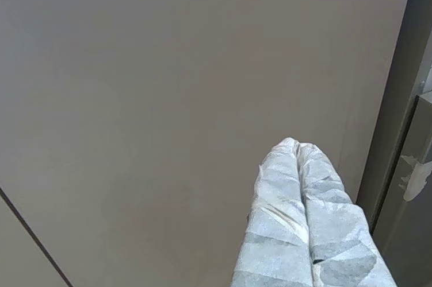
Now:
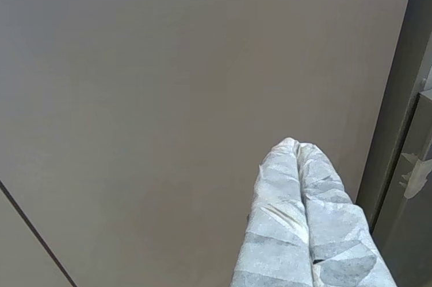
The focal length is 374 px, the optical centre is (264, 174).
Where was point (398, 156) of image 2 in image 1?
[398, 158]
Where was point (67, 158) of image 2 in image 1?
[65, 162]
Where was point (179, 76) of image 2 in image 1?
[178, 80]
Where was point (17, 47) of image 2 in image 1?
[16, 53]
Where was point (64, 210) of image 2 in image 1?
[63, 214]
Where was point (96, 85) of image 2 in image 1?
[95, 90]
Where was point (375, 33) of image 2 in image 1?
[374, 36]
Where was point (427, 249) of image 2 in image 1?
[426, 251]
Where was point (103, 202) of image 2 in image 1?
[102, 206]
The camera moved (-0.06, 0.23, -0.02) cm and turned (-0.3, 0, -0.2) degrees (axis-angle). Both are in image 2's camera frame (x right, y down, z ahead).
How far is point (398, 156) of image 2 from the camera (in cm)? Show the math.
In image 1: (398, 158)
Lens distortion: small
Corrected for the turn = (398, 158) rotated by (0.3, 0, 0.2) degrees = (398, 157)
Disparity in y = 157 − 156 = 1 px, too small to triangulate
Depth ≈ 73.4 cm
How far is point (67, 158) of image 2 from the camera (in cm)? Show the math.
In image 1: (65, 162)
Lens distortion: small
Corrected for the turn = (65, 162) rotated by (0.3, 0, 0.2) degrees = (65, 159)
Disparity in x = 65 − 67 = -2 px, too small to triangulate
Depth ≈ 33.6 cm
